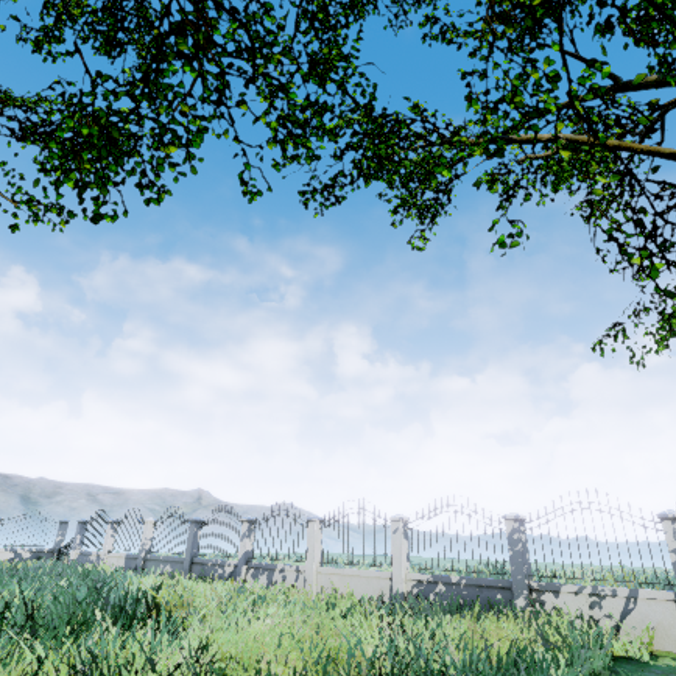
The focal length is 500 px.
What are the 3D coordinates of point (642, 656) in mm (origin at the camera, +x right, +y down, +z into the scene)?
(5205, 5339, 9258)

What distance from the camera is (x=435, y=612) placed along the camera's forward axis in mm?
11611

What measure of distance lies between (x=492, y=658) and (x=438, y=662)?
830 mm

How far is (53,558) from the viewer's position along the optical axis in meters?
27.2

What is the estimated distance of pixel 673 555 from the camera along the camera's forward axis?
10.0 meters

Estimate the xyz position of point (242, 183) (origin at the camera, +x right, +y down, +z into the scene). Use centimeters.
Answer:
(-223, -366, 1116)

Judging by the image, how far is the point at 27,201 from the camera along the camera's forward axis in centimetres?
2010

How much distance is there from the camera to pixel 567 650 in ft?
27.7

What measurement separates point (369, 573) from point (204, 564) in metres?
7.63

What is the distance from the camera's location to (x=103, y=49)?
2108cm

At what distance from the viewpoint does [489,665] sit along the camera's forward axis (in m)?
6.61

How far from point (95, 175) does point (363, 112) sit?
1209cm

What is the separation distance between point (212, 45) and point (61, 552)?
1081 inches

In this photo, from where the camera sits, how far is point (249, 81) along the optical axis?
32.4ft

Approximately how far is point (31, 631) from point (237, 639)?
2.78 m

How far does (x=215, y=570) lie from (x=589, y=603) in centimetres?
1259

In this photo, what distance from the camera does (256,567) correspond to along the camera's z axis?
17.4m

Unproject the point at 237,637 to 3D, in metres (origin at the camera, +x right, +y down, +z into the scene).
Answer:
(-1.50, 4.36, 8.00)
